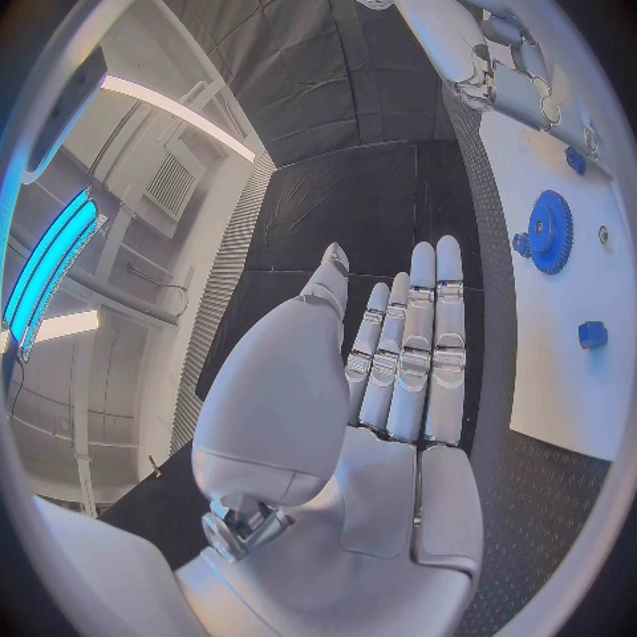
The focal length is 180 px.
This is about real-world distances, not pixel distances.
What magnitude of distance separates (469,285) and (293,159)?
53.08 inches

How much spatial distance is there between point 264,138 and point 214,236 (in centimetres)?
96.8

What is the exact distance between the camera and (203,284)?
1.53 metres

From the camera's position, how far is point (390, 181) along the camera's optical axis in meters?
0.76

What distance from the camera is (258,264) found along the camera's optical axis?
1086mm

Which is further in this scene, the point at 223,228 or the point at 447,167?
the point at 223,228

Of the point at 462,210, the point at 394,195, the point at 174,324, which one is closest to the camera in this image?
the point at 462,210

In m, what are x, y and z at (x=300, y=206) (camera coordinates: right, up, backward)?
(-0.125, 0.553, -1.023)

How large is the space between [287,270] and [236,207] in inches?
44.11

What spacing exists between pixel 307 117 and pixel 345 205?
1.942 ft

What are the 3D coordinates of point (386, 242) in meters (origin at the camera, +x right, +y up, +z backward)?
(0.281, 0.261, -0.712)

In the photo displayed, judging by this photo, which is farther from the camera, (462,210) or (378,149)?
(378,149)

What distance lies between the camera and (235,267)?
1.31m

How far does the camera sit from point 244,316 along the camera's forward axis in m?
1.02

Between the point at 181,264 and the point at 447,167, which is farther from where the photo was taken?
the point at 181,264

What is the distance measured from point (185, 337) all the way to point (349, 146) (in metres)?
1.89

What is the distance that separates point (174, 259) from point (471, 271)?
2613 millimetres

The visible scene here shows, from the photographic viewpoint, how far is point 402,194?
28.19 inches

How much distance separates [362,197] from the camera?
0.82 meters

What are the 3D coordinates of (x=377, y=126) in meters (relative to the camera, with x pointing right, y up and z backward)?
(0.325, 0.881, -0.776)

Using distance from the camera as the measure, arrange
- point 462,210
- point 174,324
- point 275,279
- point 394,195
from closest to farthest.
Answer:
point 462,210
point 394,195
point 275,279
point 174,324

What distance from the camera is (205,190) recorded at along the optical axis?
183.7cm

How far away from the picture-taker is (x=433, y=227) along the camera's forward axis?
62.3cm
